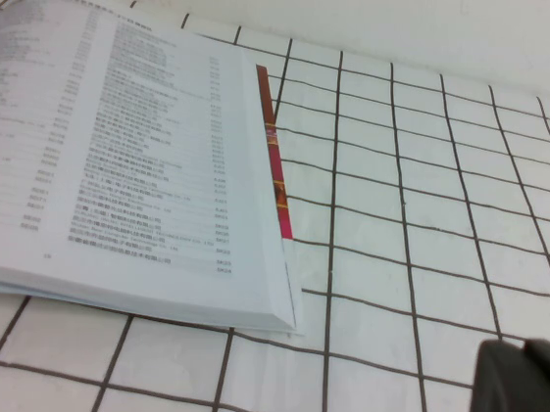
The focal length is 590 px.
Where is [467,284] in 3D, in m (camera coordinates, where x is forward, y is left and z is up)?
(0.360, -0.117, -0.048)

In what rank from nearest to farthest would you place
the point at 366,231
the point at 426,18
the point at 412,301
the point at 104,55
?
the point at 412,301 < the point at 366,231 < the point at 104,55 < the point at 426,18

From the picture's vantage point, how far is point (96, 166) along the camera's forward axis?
1.123ft

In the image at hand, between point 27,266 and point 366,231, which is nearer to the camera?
point 27,266

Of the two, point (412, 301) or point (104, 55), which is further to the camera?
point (104, 55)

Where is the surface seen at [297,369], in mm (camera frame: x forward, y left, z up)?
(286, -11, -79)

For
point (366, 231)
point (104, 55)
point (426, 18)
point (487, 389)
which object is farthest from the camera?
point (426, 18)

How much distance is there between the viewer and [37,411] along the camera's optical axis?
0.243m

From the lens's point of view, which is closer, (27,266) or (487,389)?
(487,389)

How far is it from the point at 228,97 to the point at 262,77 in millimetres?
63

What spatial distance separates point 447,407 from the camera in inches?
11.34

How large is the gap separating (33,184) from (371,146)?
246 mm

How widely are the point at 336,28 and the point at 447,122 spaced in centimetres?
14.1

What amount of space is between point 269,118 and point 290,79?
7.7 cm

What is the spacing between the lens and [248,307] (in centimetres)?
28.6

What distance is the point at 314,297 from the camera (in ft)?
1.050

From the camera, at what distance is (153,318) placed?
0.289 m

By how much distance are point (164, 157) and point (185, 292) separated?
4.28 inches

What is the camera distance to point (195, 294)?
286mm

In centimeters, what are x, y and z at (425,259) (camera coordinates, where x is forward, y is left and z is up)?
(36.8, -9.3, -3.4)

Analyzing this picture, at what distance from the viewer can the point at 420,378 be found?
29.8cm

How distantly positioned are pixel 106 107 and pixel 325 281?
0.578 ft

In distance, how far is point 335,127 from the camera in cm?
46.5
